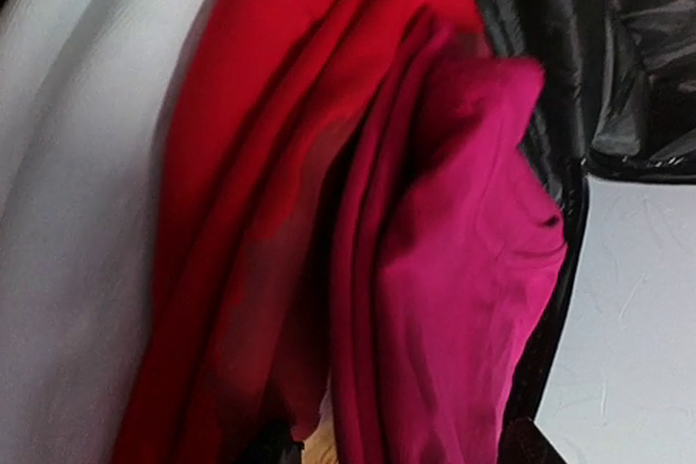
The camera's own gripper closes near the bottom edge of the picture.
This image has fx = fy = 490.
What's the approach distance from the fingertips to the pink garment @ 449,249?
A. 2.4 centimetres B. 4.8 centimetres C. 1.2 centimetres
C
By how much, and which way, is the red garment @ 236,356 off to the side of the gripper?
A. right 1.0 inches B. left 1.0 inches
B
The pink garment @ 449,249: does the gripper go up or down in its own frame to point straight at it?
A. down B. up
B
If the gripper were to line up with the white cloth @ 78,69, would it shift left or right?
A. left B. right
A
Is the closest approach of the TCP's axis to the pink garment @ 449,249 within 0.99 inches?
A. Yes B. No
B
